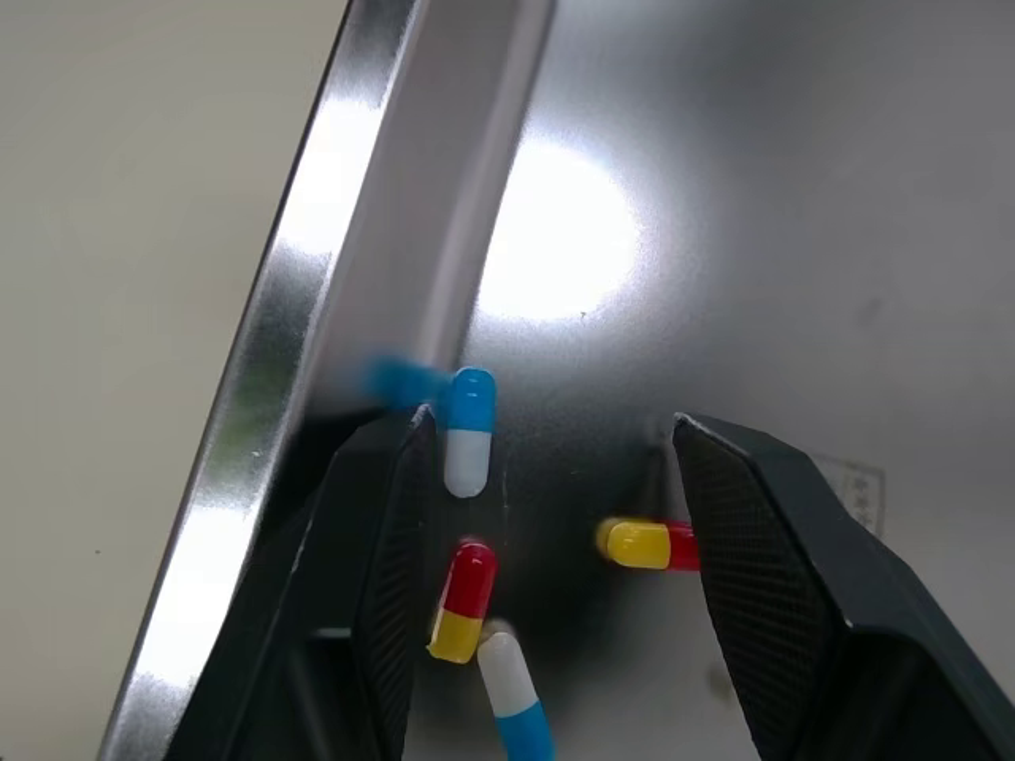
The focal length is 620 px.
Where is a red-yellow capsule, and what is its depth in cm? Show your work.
Pixel: (459, 600)
Endpoints: (447, 660), (481, 541)
Size in pixels = sqrt((481 - 447)^2 + (660 - 541)^2) = 124 px
True size ≈ 1.9 cm
Distance = focal length * true size / size in pixels = 620 * 1.9 / 124 = 9.5 cm
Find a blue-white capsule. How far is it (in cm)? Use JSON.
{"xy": [465, 428], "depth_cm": 10.1}
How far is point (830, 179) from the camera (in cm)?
12.2
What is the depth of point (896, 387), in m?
0.118
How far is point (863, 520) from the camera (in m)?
0.113
